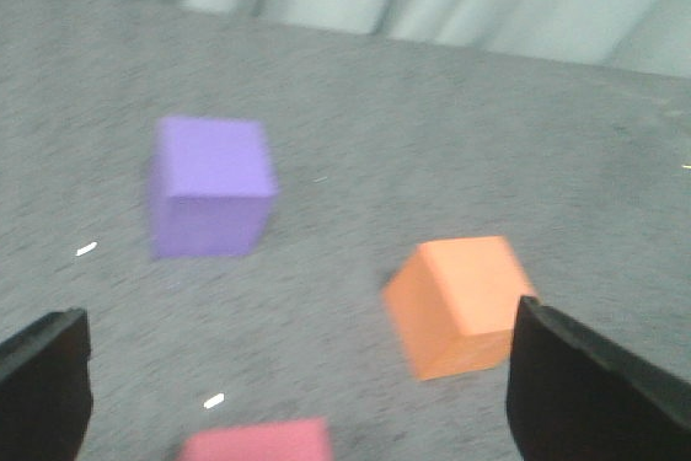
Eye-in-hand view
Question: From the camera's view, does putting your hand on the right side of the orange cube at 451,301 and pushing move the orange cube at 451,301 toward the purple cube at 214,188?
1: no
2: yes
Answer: 2: yes

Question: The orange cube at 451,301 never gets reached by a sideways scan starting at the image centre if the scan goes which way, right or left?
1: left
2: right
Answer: 1: left

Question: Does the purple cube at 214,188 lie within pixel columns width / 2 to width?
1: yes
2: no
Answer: 2: no

